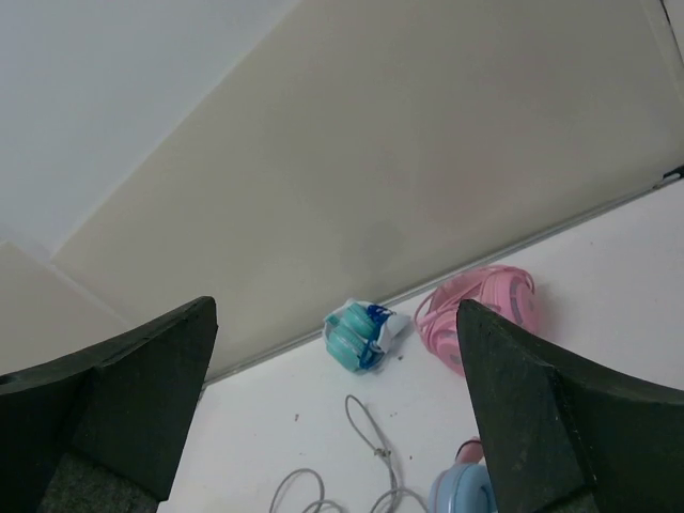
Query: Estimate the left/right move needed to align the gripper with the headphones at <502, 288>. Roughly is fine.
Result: That's 0.20 meters to the right.
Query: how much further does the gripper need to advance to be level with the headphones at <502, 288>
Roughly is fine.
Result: That'd be 0.24 meters.
